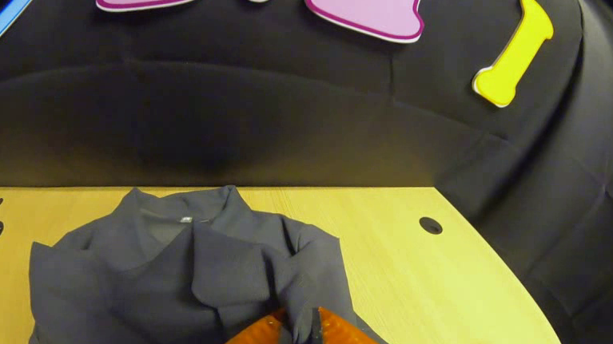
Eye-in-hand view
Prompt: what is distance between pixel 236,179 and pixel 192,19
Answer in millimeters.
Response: Roughly 278 mm.

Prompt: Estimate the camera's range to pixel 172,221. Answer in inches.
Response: Roughly 13 in.

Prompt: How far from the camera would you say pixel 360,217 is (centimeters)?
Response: Roughly 43 cm.

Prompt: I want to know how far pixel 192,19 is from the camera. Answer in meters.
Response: Roughly 0.19 m.

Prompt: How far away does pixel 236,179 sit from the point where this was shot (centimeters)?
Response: Roughly 40 cm.

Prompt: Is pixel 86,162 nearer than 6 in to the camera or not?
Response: No.

